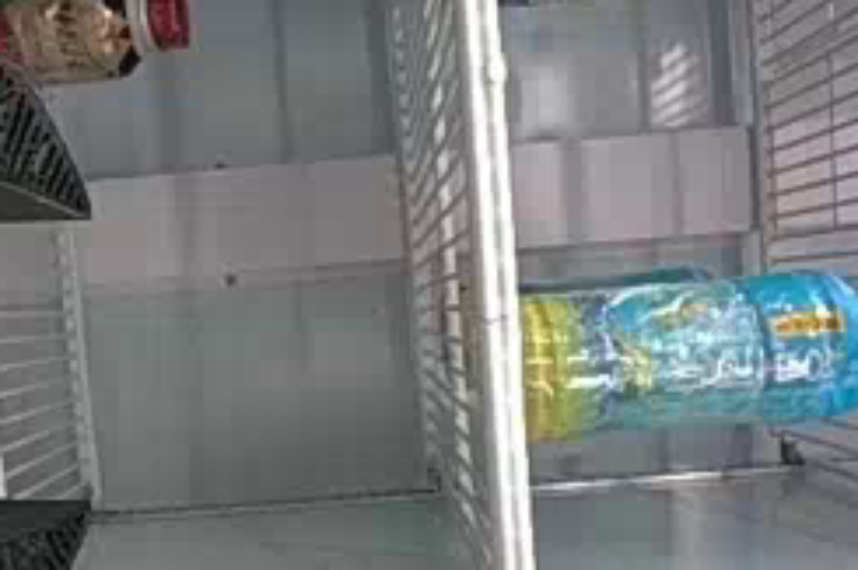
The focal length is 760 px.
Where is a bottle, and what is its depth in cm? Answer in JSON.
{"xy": [768, 351], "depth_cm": 31.1}
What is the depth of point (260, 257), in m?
0.615
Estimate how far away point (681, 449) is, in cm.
62.3
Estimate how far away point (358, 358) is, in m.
0.636
